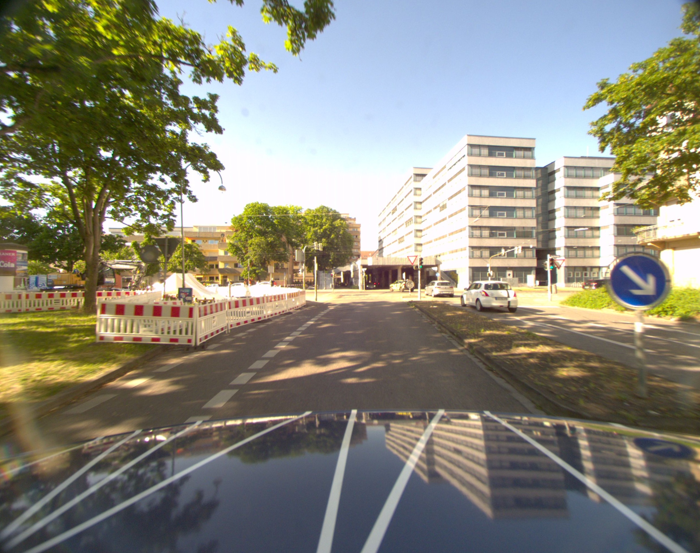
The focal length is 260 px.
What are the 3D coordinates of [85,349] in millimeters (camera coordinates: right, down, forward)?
(-6035, 1671, 5973)

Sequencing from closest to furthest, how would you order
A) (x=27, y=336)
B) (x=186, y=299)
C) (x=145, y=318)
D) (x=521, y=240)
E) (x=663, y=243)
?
(x=145, y=318), (x=27, y=336), (x=186, y=299), (x=663, y=243), (x=521, y=240)

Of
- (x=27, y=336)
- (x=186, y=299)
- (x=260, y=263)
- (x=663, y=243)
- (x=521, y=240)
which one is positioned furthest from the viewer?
(x=260, y=263)

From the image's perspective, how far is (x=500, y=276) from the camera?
156 feet

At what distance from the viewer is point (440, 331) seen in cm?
784

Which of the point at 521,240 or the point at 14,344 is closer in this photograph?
the point at 14,344

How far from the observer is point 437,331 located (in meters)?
8.05

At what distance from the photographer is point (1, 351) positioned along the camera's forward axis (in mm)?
6055

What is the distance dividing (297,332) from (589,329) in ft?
32.5

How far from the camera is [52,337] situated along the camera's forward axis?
7.41 meters

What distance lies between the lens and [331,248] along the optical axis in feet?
215

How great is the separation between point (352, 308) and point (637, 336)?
1119 centimetres

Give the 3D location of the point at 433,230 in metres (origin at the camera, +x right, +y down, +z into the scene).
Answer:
(20.31, -11.06, 62.74)

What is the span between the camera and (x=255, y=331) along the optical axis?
29.5 feet

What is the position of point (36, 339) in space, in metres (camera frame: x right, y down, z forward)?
(-8.52, 1.72, 7.13)

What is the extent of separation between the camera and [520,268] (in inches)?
1893

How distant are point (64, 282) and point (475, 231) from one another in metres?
53.1

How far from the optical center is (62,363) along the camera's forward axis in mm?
5172

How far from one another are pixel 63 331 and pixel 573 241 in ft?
213

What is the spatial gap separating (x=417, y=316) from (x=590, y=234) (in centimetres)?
5701

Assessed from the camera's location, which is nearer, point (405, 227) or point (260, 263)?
point (260, 263)

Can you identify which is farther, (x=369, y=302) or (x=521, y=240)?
(x=521, y=240)

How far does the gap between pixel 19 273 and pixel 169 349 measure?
21.4 metres
